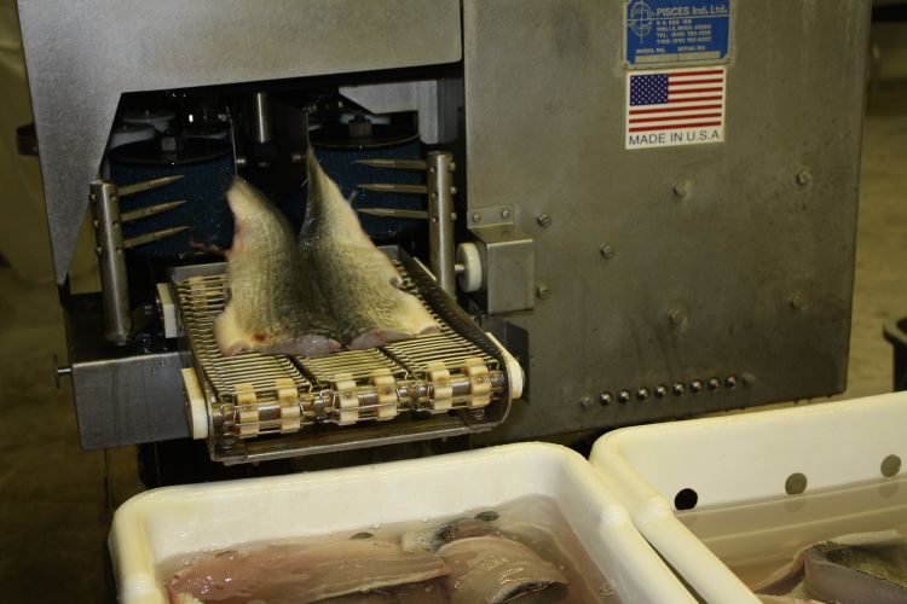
To pick up the blue machine part seen at <191, 189>, how wide is it across (m)? Use a full sentence.

To fit around the blue machine part seen at <191, 189>, the fingers should spread 0.17 meters.

Give me the range from the camera to the american flag sticker. Use m. Use a full sentence.

Relative to the camera, the american flag sticker sits at a depth of 2.20 meters.

real length of the vertical metal shaft seen at <111, 261> (m)? Use a full sentence.

The physical length of the vertical metal shaft seen at <111, 261> comes to roughly 0.18 meters.

Quick check: the vertical metal shaft seen at <111, 261> wider than 0.05 meters?

nope

how wide the american flag sticker is (m)? Use a full sentence.

A grasp on the american flag sticker requires a jaw opening of about 0.12 meters.

